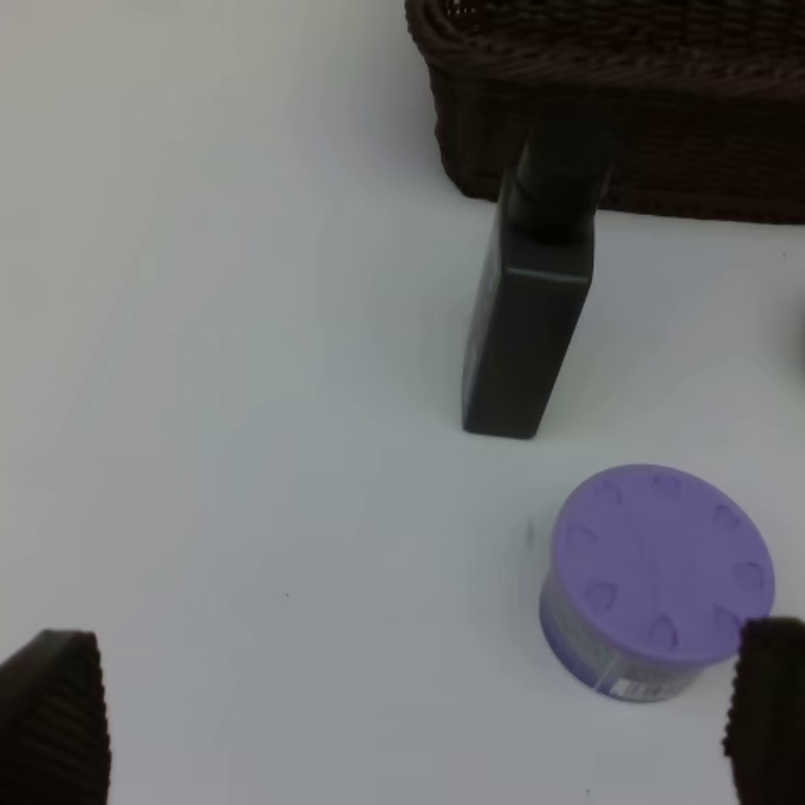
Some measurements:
If the tub seen at x=661, y=579 were pushed sideways toward the image's nearest edge, would it go right or left?
(a) left
(b) right
Answer: (b) right
If the left and right halves of the photo were swapped, would the part of the dark basket seen at x=649, y=136 end up in the right half?
(a) no
(b) yes
Answer: (a) no
Does dragging the tub seen at x=661, y=579 leftward take it away from the middle of the image?
(a) yes
(b) no
Answer: (b) no
